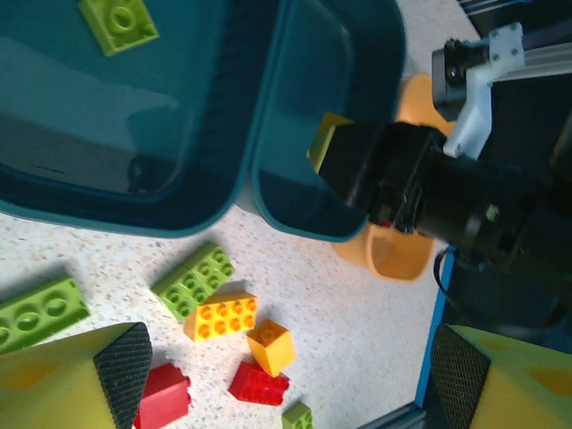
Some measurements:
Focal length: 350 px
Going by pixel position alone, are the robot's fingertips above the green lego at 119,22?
No.
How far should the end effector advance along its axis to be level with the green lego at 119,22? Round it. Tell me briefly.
Roughly 18 centimetres ahead of the tips.
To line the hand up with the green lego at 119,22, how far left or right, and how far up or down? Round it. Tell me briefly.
You'd go 11 centimetres to the left and 8 centimetres up.
